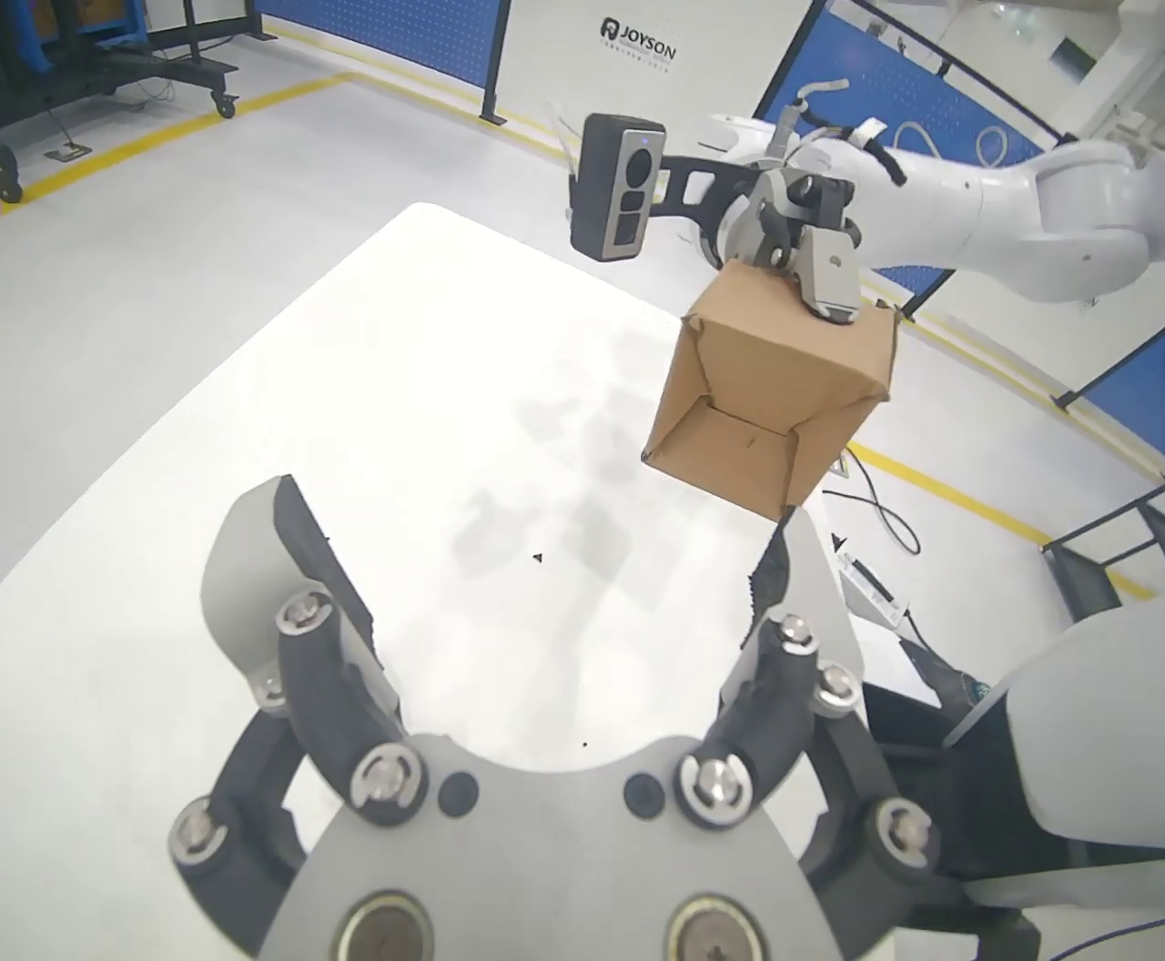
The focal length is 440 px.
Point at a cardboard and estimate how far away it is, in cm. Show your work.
Position in the image: (766, 391)
Endpoints: (740, 505), (802, 303)
Apparent span = sqrt((802 - 740)^2 + (505 - 303)^2) = 211 px
Physical span: about 9.2 cm
Distance = focal length * physical span / apparent span = 440 * 9.2 / 211 = 19.2 cm
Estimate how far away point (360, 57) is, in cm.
240.6
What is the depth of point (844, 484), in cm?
159.1
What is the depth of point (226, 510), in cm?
27.3
